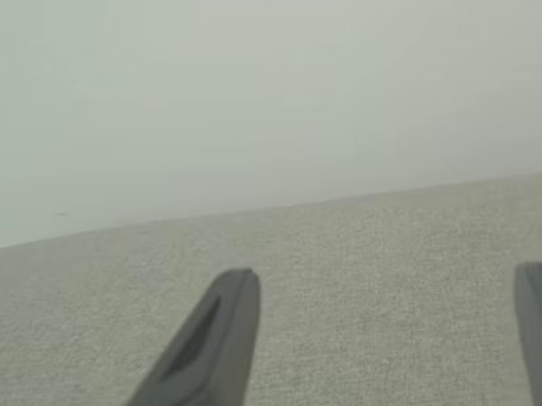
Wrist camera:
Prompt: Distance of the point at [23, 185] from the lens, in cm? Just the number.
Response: 75.1

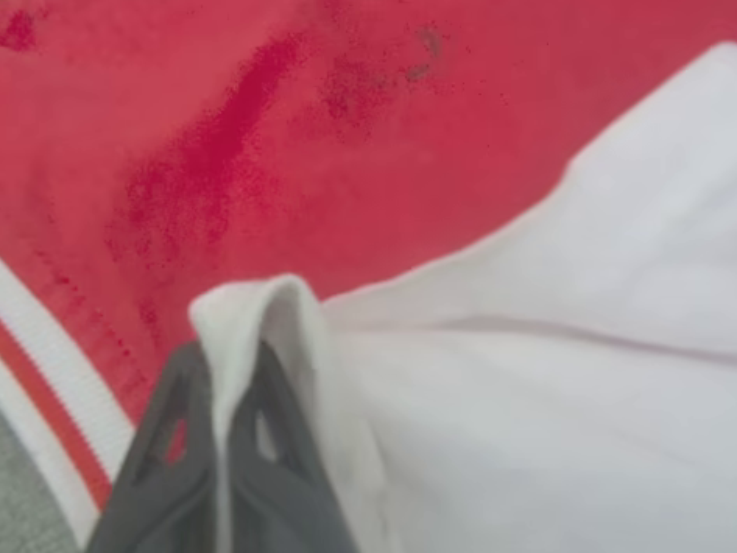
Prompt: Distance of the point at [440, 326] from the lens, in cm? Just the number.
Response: 12.7

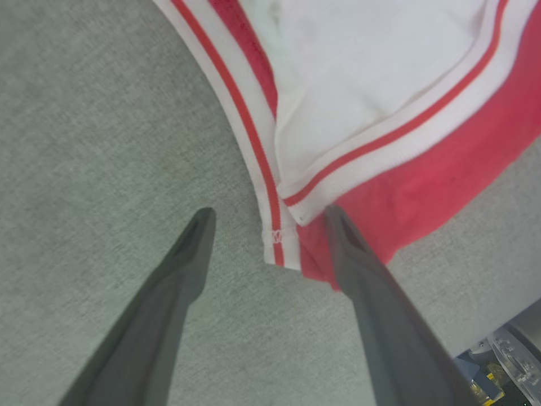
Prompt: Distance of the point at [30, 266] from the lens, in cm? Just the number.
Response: 12.2

